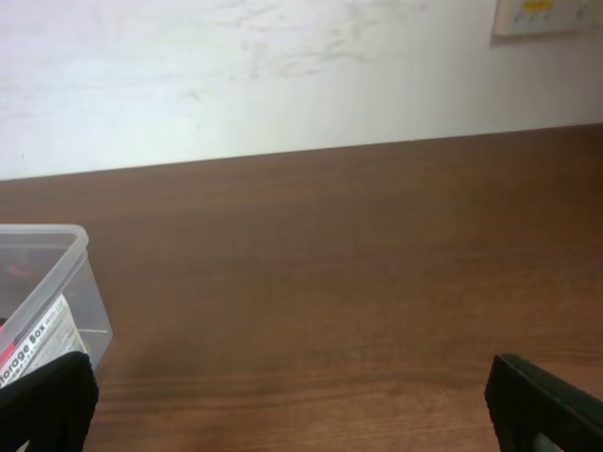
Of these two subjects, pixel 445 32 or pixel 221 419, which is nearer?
pixel 221 419

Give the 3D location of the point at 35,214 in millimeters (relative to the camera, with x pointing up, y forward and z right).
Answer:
(15, 508, -340)

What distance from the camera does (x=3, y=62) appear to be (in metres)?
0.52

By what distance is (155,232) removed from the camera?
1.496 ft

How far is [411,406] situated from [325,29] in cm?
46.3

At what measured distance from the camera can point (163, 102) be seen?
1.852 feet

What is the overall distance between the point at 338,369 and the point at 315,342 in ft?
0.10

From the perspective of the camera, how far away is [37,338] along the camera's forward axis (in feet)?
0.75

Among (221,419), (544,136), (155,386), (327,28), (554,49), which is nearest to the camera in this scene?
(221,419)

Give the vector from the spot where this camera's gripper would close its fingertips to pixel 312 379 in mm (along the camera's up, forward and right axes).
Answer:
(-74, 192, 10)

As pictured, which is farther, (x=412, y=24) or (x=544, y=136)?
(x=544, y=136)

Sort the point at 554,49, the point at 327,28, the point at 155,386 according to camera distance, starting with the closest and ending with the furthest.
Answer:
1. the point at 155,386
2. the point at 327,28
3. the point at 554,49

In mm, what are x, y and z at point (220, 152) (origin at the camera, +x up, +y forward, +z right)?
(111, 613, -123)

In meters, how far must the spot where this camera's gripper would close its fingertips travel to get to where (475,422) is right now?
0.21

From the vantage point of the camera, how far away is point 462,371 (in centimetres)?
28.6

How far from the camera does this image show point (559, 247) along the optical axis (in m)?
0.39

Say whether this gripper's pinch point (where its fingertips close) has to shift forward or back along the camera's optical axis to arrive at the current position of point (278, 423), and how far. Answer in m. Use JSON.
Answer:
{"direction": "forward", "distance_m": 0.165}

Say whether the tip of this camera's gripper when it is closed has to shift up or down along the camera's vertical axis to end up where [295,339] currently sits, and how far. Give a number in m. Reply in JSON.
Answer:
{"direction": "down", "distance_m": 0.054}

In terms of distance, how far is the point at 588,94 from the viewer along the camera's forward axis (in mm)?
619

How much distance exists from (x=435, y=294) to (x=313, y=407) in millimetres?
147

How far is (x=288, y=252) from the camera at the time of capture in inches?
16.19

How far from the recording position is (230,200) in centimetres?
50.8

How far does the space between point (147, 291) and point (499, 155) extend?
1.600 ft

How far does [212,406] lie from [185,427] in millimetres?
21

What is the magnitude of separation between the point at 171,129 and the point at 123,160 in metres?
0.09

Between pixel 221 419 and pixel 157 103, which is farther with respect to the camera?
pixel 157 103

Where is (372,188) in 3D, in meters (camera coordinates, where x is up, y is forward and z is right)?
(0.046, 0.512, 0.088)
